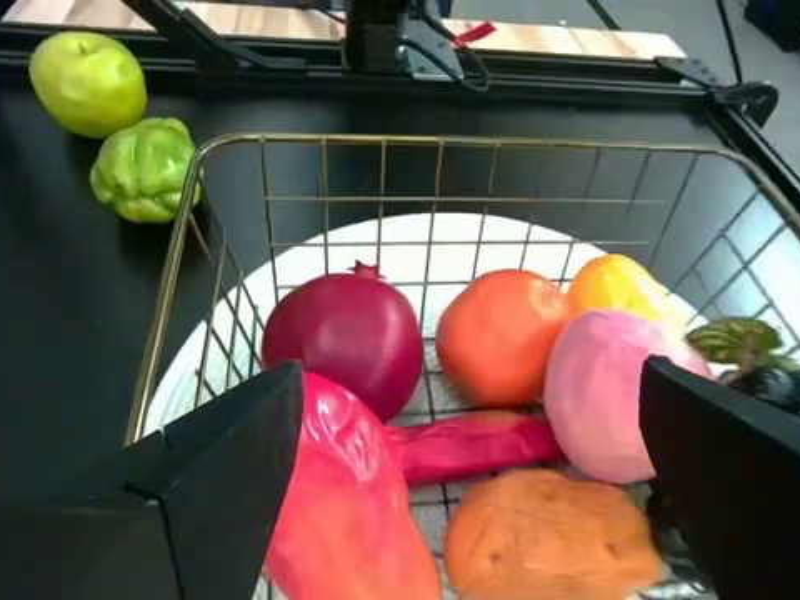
Is the red mango near (x=349, y=497) further left than the gripper is? Write 1 for yes and 0 for no.
1
Tell the distance of the fingers tips to the pomegranate near (x=342, y=337). Answer in cm. Number only.
14.8
Distance, please: fingertips to the red chili near (x=469, y=445). Answer in cm. Number only.
16.4
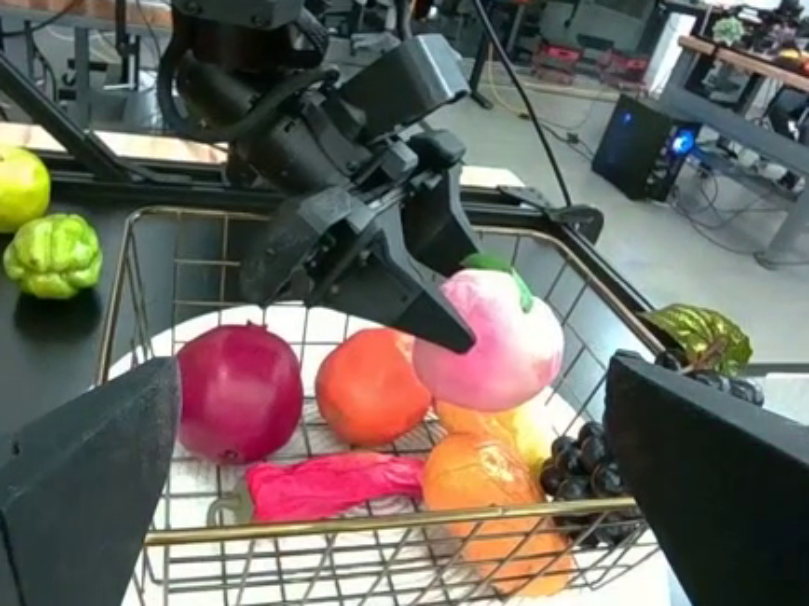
Is the chili further left than the gripper is? Write 1 for yes and 0 for no.
1
Tell the distance of the fingers tips to the red apple. Answer in cm. Number only.
23.1
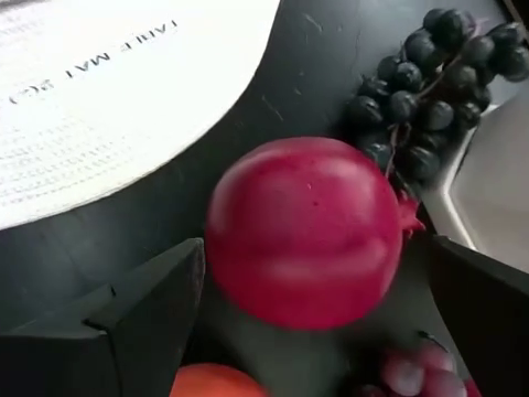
Tell the distance of the fingers tips to the dark red round fruit near (x=303, y=231). Answer in cm. Number only.
1.0
